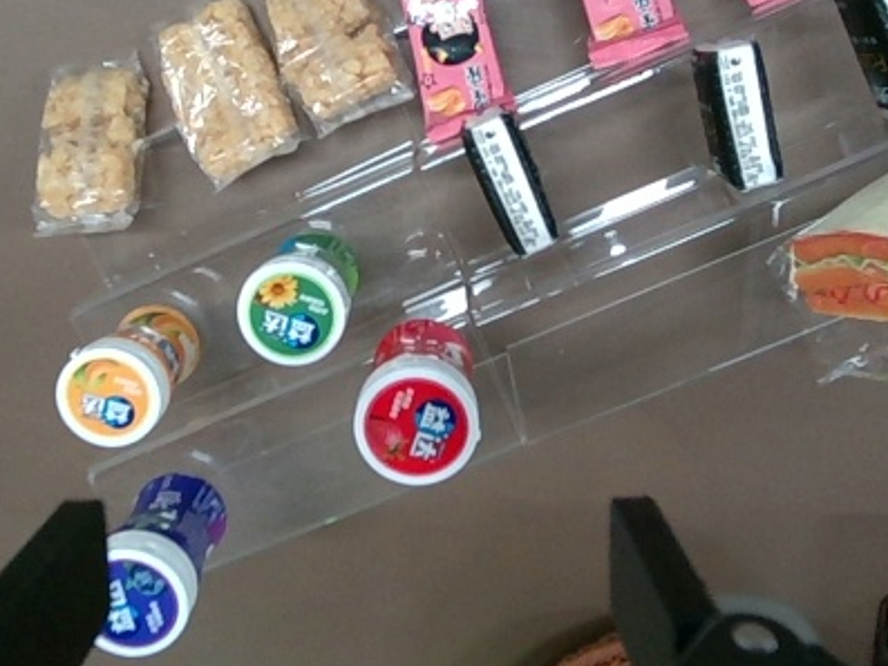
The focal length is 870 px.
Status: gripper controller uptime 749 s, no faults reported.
Work out how far left or right the orange-lidded bottle located at column 121, row 383 is from the claw. Give it in centimeters.
14.5 left
50 cm forward along the gripper axis — would that still leave it short of the green gum located at column 296, row 302?
nope
If the hand keeps moving straight where it points, how far until the fingertips are level with the orange-lidded bottle located at column 121, row 383 (centimeters)? Leave out the unit.
27.6
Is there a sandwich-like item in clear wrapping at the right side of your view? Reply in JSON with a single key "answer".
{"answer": "yes"}
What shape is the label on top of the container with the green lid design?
The label on top is round.
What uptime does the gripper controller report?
The gripper controller reports an uptime of 749 s.
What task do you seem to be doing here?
You seem to be picking up or arranging snacks and small containers on a clear tiered display rack.
